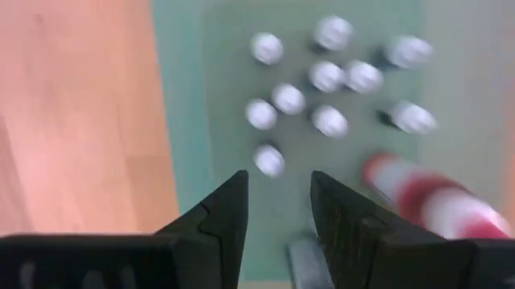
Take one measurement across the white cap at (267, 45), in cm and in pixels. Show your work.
Real size ≈ 1.9 cm
Endpoints: (267, 33), (267, 64)
Size in pixels = 64 − 33 = 31 px
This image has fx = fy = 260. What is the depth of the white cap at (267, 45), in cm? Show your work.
Distance from the camera = focal length × real size ÷ size in pixels = 260 × 1.9 ÷ 31 = 15.9 cm
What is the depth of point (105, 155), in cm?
21.7
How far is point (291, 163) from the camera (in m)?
0.211
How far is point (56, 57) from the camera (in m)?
0.204
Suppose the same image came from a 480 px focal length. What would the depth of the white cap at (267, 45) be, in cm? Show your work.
Distance from the camera = focal length × real size ÷ size in pixels = 480 × 1.9 ÷ 31 = 29.4 cm
